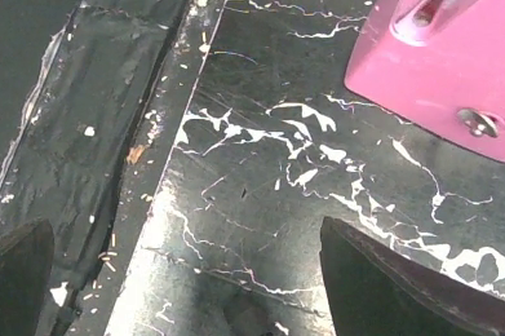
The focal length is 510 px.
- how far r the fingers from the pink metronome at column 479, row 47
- 5.6 in
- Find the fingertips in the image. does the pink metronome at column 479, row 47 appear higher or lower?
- higher
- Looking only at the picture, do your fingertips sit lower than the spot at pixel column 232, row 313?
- no
